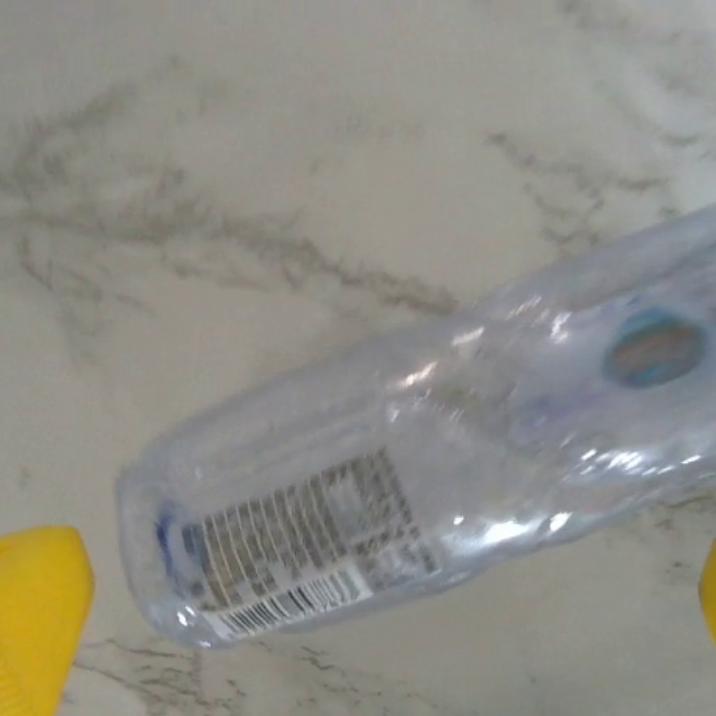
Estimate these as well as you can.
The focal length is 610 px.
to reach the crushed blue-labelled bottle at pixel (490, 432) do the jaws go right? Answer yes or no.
yes
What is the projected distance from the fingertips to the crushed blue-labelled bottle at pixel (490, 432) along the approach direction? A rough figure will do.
56 mm
